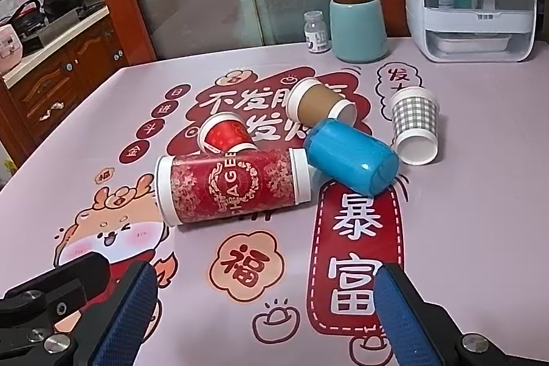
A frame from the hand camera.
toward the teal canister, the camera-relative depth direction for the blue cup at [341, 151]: farther
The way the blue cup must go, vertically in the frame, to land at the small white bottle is up.
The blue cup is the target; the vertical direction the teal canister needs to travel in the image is down.
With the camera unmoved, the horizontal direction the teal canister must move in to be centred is left.
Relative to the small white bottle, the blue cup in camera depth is closer.
